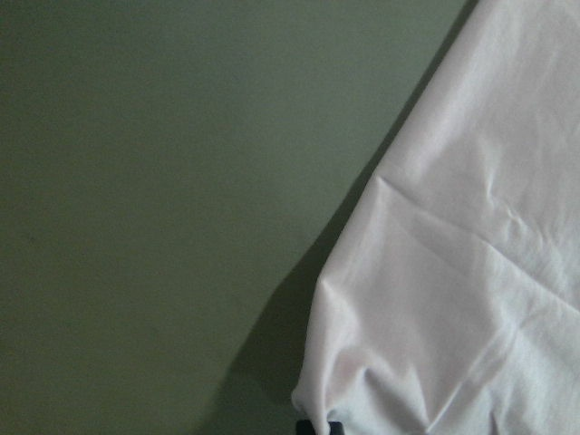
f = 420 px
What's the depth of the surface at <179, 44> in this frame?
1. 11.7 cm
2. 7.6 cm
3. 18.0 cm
3
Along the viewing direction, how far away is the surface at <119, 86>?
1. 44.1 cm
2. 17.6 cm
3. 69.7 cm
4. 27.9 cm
2
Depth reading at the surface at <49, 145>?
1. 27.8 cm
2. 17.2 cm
2
